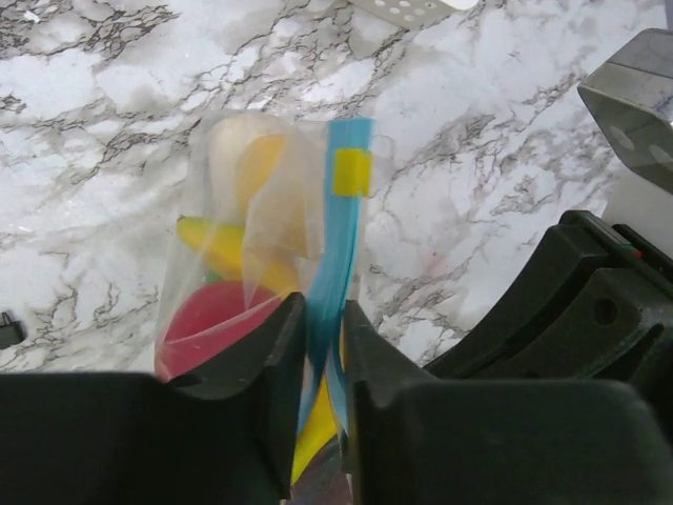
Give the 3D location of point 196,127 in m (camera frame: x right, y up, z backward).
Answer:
(-0.111, 0.100, -0.317)

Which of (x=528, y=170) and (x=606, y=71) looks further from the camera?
(x=528, y=170)

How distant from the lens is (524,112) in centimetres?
43.8

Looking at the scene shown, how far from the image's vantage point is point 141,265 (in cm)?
31.6

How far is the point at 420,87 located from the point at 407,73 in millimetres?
18

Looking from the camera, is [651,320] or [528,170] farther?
[528,170]

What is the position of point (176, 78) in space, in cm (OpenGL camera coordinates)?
(-12.2, 13.4, -30.6)

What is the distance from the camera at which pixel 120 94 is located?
0.965 feet

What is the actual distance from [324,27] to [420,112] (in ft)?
0.375

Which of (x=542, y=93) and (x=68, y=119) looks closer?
(x=68, y=119)

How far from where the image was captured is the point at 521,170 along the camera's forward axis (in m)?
0.448

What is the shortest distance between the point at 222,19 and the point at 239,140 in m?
0.093

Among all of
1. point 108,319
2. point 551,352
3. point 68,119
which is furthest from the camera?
point 108,319

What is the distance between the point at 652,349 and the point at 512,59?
0.399 metres

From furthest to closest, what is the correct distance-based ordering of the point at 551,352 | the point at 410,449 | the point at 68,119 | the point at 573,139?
the point at 573,139, the point at 68,119, the point at 551,352, the point at 410,449

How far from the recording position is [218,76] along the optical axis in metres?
0.317

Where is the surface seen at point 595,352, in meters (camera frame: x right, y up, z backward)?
(0.072, -0.027, -0.114)

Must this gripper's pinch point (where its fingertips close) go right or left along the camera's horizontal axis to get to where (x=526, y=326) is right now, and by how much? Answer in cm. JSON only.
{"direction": "right", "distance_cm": 7.0}

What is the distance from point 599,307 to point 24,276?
342 mm

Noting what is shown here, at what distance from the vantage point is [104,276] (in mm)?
307

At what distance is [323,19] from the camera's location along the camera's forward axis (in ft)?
1.122

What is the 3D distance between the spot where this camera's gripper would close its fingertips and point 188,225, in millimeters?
201

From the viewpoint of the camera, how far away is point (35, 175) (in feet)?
0.923

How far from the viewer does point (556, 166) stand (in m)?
0.467

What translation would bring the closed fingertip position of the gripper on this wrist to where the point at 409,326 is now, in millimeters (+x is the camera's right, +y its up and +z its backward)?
(78, -52, -272)

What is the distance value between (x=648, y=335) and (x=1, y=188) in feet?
1.178

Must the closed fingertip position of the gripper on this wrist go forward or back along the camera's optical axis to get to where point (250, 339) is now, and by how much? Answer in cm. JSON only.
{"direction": "back", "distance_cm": 4.9}
